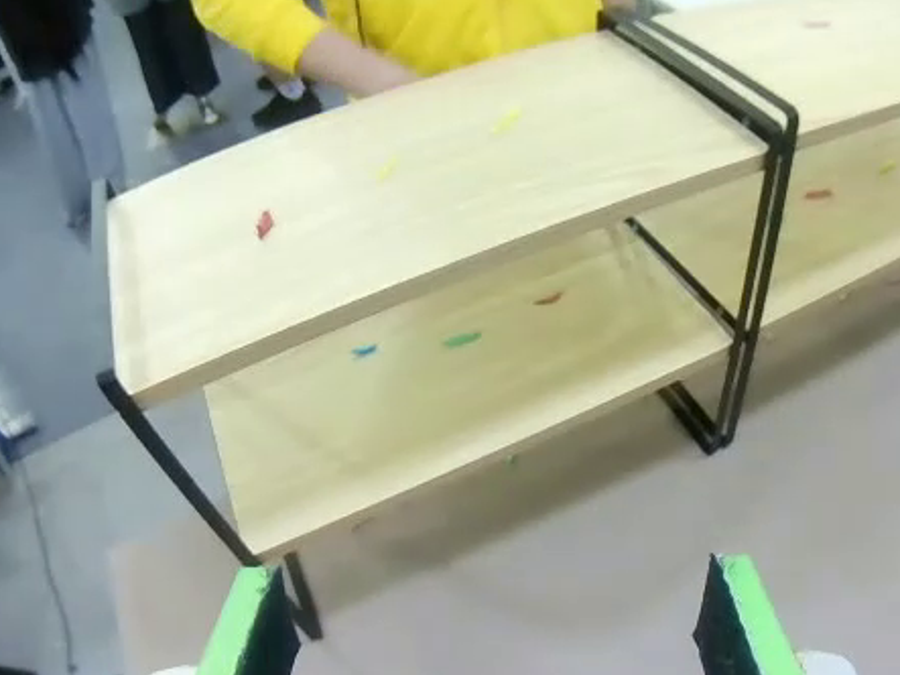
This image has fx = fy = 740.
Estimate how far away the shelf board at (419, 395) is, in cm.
58.6
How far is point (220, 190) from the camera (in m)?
0.438
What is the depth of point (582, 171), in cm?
40.8
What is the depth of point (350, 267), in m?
0.377
